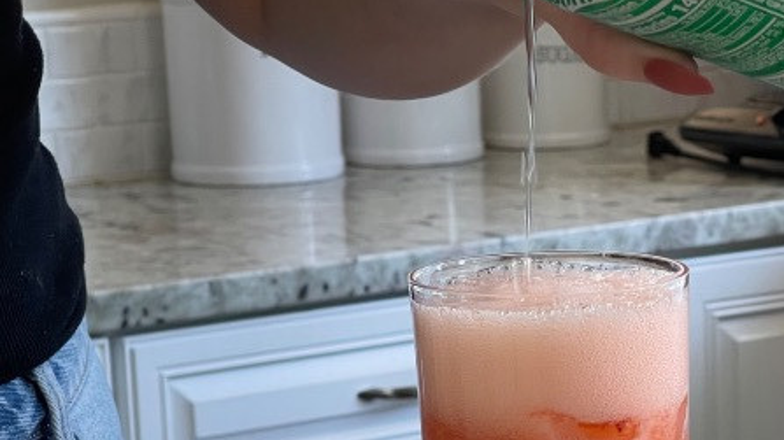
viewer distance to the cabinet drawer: 2.61m
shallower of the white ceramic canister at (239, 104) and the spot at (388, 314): The spot at (388, 314)
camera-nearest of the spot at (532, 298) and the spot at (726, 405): The spot at (532, 298)
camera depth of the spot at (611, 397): 1.60m
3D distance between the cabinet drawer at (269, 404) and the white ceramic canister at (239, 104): 0.57m
